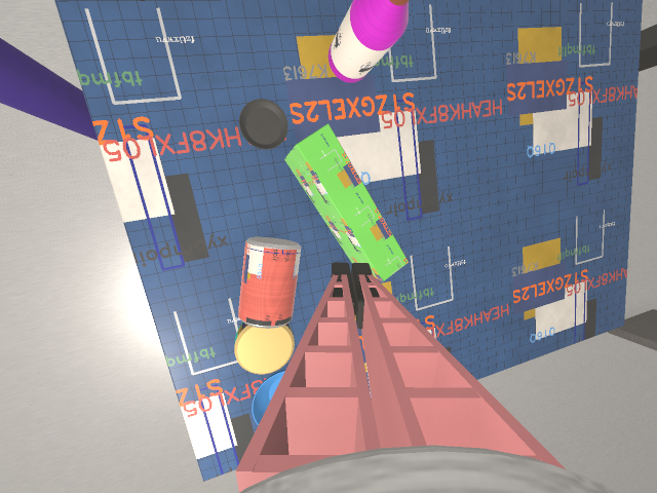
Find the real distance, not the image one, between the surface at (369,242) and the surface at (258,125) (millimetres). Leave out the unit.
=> 222
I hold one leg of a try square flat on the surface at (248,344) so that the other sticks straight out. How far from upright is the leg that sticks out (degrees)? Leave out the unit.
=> 0
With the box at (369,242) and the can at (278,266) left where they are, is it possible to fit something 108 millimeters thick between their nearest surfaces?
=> No
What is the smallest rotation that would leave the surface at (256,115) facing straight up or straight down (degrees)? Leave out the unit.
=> 1
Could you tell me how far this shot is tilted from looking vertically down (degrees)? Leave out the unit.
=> 18
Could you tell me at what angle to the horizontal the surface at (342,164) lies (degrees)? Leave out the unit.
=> 0
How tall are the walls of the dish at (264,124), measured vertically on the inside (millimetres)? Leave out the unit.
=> 8
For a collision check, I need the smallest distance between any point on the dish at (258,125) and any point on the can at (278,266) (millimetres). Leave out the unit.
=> 120
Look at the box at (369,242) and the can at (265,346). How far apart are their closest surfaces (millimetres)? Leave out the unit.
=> 137
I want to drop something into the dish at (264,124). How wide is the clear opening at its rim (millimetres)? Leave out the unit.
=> 63
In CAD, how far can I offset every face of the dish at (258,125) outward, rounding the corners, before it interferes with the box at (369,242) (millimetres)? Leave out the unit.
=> 18
